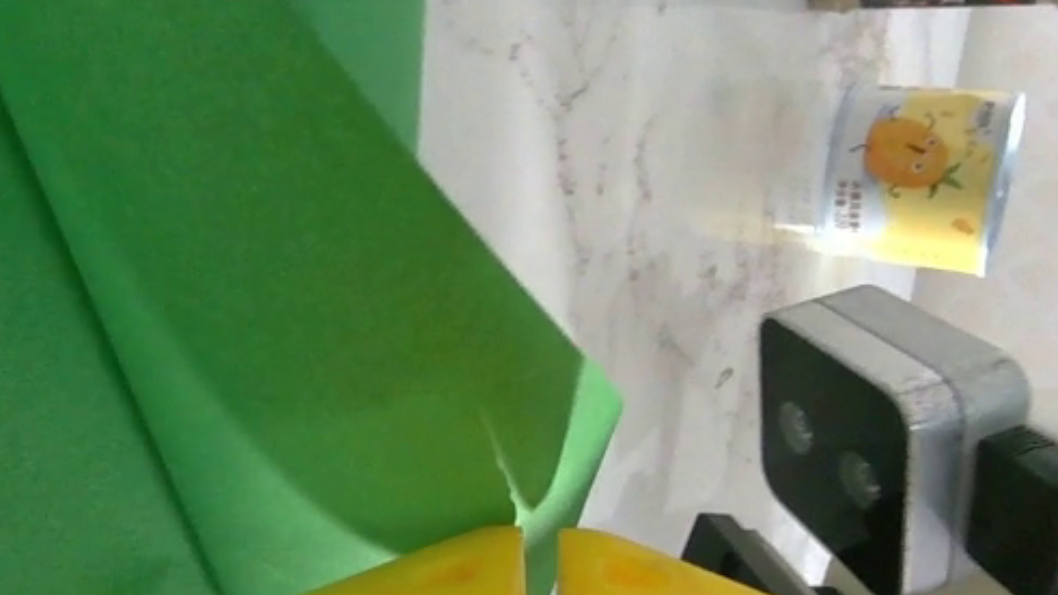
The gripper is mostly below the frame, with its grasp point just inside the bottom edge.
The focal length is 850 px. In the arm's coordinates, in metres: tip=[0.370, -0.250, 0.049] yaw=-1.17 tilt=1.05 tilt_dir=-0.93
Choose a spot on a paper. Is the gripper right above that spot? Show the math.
Paper: at (171, 248)
Where the gripper would land: (302, 484)
Gap right in the image: about -0.023 m
Gap up in the image: about 0.039 m
Image right, in the arm's axes = (cos(yaw), sin(yaw)) = (cos(-1.17), sin(-1.17)) = (0.390, -0.921)
Image up, in the arm's axes = (-sin(yaw), cos(yaw)) = (0.921, 0.390)
Move = gap right * image right + gap up * image up = -0.023 * (0.390, -0.921) + 0.039 * (0.921, 0.390) = (0.027, 0.036) m
New position = tip + move = (0.370, -0.250) + (0.027, 0.036) = (0.397, -0.214) m
Length of the move = sqrt(0.027^2 + 0.036^2) = 0.045 m
Lined up (within 0.02 m)? 0.045 >= 0.02, so no
